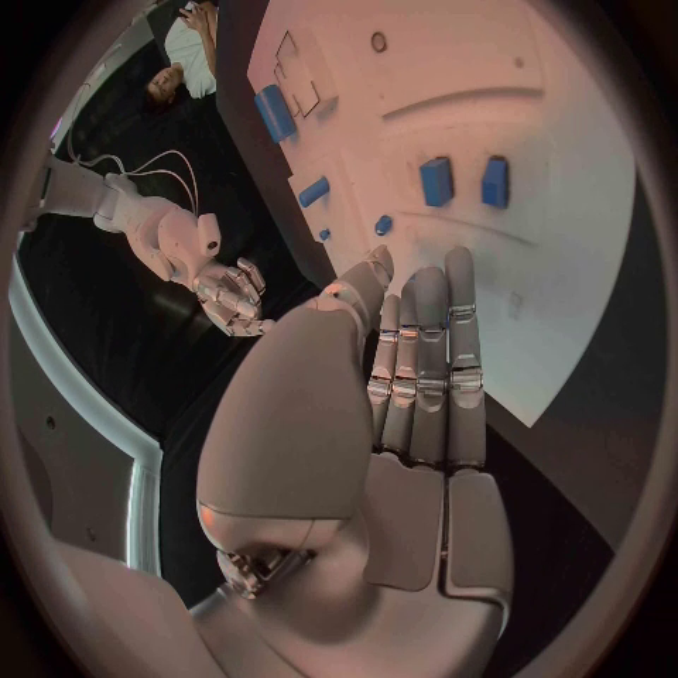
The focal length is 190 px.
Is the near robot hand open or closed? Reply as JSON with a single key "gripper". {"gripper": "open"}
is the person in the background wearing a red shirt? No, the shirt is white.
How far into the scene is the blocks @ <435, 184>, counting from the camera? about 0.093 metres
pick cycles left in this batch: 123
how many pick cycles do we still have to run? 123 pick cycles
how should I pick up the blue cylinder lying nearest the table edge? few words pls Grip across its sides so it can't roll
